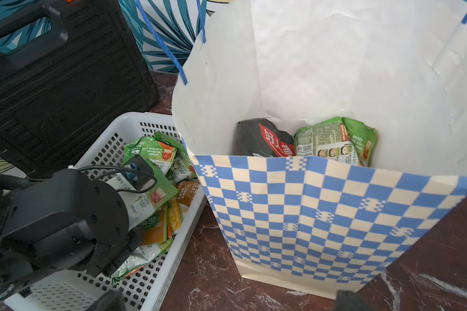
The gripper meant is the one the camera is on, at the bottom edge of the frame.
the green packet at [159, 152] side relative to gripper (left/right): Left.
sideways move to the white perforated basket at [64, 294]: 0.262 metres to the left.
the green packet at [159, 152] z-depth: 0.462 metres.
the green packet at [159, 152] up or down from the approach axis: Down.
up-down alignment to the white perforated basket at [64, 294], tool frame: 0.230 metres down.
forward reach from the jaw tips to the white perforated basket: 0.174 metres.
